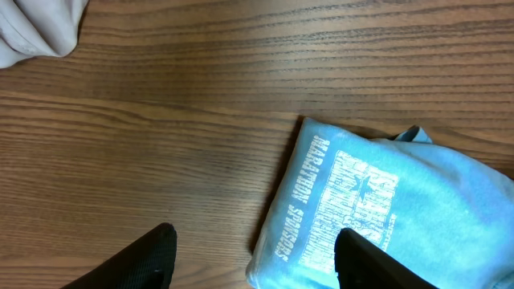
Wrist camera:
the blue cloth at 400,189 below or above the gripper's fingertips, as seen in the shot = above
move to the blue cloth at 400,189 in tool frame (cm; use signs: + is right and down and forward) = +10.2, +3.7, +8.1
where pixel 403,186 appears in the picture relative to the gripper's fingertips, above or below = above
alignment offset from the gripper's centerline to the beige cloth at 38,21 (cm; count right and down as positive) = -13.6, -7.1
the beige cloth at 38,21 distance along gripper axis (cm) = 10.8
